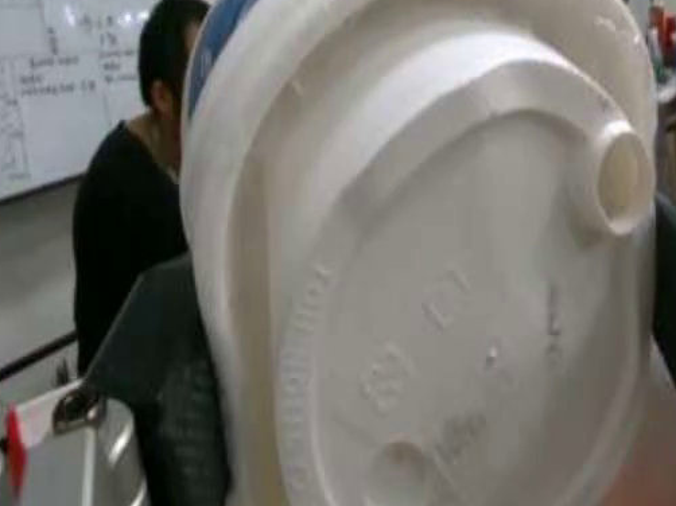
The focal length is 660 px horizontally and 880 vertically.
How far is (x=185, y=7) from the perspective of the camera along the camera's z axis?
1.535 meters

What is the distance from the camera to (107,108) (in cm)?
264.4

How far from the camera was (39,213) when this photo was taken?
2.691 meters

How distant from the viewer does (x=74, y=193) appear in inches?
109.27

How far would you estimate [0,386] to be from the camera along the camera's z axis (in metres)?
2.658

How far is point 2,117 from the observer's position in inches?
91.87

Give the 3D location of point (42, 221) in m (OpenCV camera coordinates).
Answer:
(-1.170, -0.100, 2.702)

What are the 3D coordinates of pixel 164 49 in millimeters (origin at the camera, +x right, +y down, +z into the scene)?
(-397, -356, 1528)

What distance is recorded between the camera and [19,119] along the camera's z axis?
238.4cm

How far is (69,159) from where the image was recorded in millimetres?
2552

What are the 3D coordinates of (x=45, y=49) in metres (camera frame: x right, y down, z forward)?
(-1.060, -0.561, 2.426)

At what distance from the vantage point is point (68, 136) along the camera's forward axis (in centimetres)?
253.3
